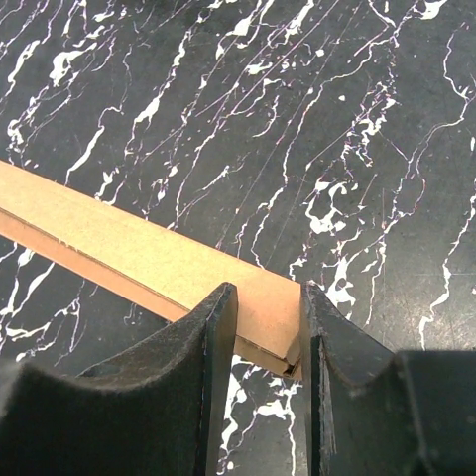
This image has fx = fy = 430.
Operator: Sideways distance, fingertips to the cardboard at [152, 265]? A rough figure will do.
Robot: left by 0.04 m
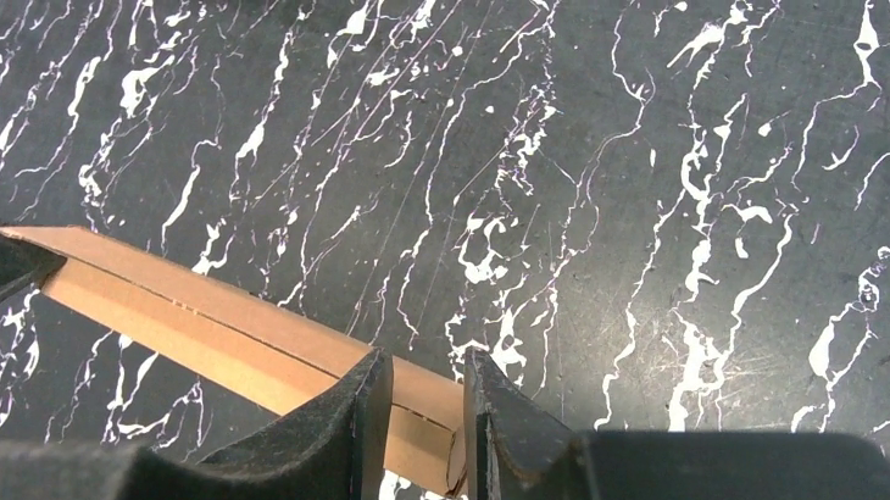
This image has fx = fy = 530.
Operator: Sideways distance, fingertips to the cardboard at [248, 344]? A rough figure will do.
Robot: left by 0.06 m
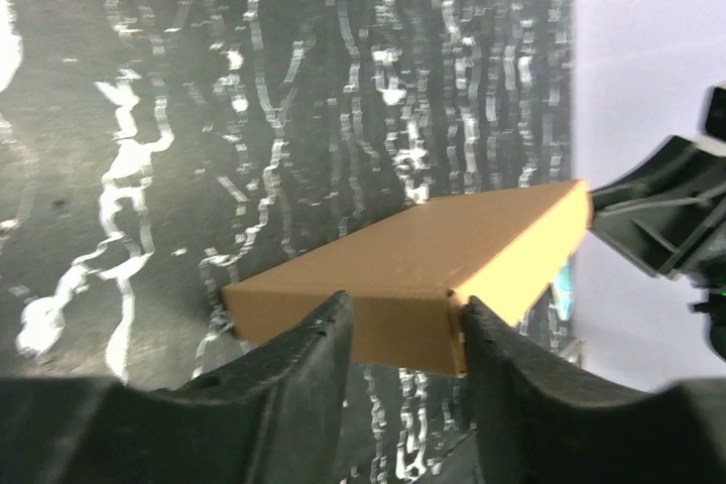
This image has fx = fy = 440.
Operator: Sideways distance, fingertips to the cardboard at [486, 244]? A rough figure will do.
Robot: right by 0.04 m
